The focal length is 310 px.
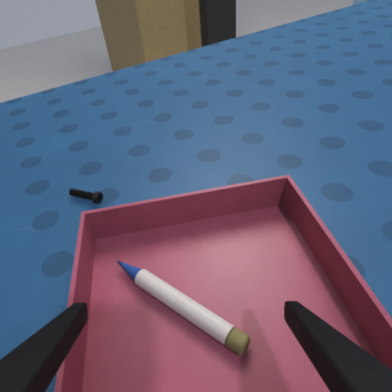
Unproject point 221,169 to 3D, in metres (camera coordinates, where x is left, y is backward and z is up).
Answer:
(-0.022, -0.268, 0.023)

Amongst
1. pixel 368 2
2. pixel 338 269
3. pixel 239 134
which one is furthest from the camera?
pixel 368 2

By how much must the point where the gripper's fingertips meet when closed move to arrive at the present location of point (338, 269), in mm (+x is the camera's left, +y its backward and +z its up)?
(-77, -42, 7)

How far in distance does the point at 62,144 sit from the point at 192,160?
5.83 inches

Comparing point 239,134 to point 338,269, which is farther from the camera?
point 239,134

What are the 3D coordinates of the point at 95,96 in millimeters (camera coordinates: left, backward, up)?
(138, -420, 136)

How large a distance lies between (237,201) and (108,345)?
118 millimetres

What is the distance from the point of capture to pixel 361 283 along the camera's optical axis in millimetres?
146

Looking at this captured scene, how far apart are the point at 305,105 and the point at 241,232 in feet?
0.67

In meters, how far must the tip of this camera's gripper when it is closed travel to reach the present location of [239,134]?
0.22

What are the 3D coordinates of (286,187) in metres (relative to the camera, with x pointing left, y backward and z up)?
(-0.060, -0.213, 0.006)

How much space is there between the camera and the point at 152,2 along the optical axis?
1403 mm

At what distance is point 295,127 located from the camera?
311mm

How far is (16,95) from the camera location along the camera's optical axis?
2356mm

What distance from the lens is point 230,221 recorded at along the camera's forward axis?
0.21m

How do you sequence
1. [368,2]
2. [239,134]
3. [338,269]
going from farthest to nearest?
1. [368,2]
2. [239,134]
3. [338,269]

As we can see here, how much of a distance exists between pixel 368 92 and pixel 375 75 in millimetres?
53

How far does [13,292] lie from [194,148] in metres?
0.19

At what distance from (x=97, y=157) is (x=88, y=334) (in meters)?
0.18

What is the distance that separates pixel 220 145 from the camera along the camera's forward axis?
0.30 meters

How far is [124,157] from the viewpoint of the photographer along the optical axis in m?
0.30

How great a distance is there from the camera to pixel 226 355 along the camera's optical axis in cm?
14.9

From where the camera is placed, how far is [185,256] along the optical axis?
0.20 m

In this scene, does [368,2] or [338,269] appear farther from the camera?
[368,2]
